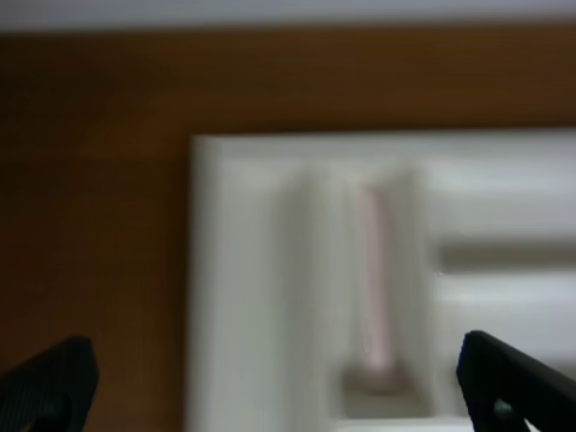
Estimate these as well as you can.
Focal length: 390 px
Input: Which one is less deep in the scene, the surface at [357, 75] or the surface at [211, 246]?
Output: The surface at [211, 246]
Input: How far is the surface at [461, 135] from me, looking through this camera in centimetres? Round it.
Output: 38 cm
Input: What's the distance to the surface at [220, 412] from the camera position in centimetres? Round it.
Output: 31 cm
Input: Distance of the surface at [223, 190] from the lens in centimetres? Round it.
Output: 33 cm
